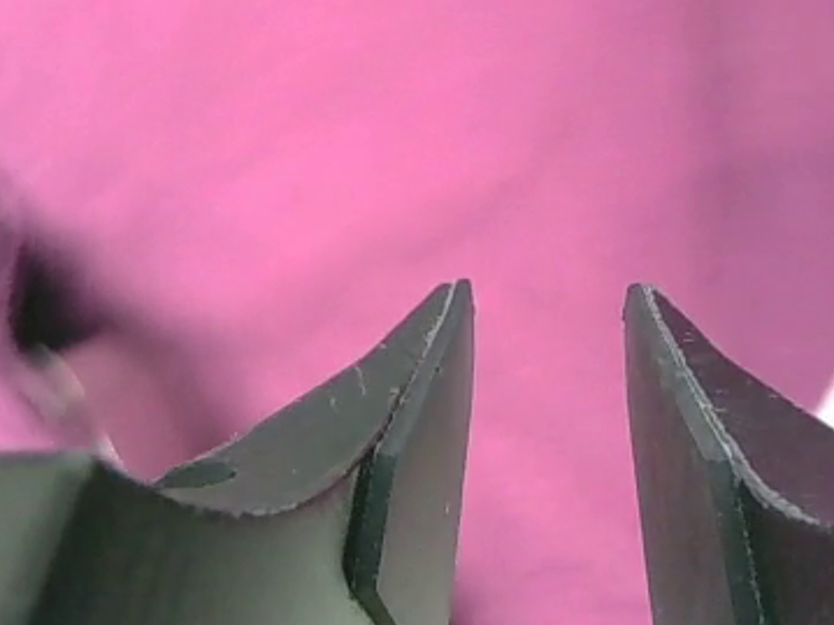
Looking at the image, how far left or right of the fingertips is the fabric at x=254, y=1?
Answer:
Left: 0.090 m.
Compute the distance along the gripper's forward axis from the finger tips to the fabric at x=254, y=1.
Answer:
Roughly 0.141 m.
